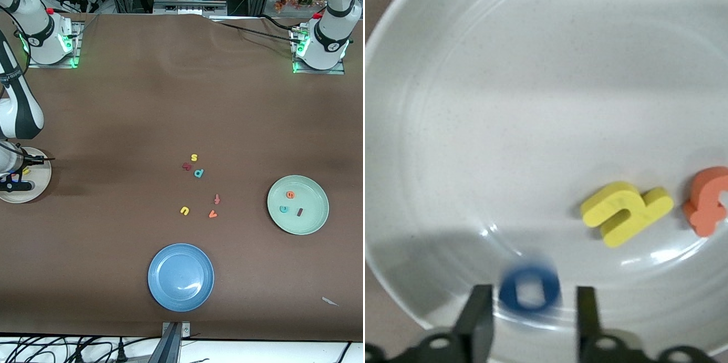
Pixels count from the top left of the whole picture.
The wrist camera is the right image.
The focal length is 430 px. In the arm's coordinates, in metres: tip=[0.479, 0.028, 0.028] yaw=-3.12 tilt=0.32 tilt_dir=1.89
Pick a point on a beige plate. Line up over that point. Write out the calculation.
Beige plate: at (541, 55)
Where the gripper would land: (532, 263)
Offset right in the image ≈ 0.007 m
Offset up in the image ≈ 0.092 m
Image right, in the arm's axes = (cos(yaw), sin(yaw)) = (cos(-3.12), sin(-3.12)) = (-1.000, -0.022)
Image up, in the arm's axes = (-sin(yaw), cos(yaw)) = (0.022, -1.000)
Move = offset right × image right + offset up × image up = 0.007 × (-1.000, -0.022) + 0.092 × (0.022, -1.000) = (-0.005, -0.092) m
New position = tip + move = (0.479, 0.028) + (-0.005, -0.092) = (0.474, -0.064) m
Length of the move = √((-0.005)² + (-0.092)²) = 0.092 m
Lined up before the move (within 0.02 m)? 0.092 ≥ 0.02, so no
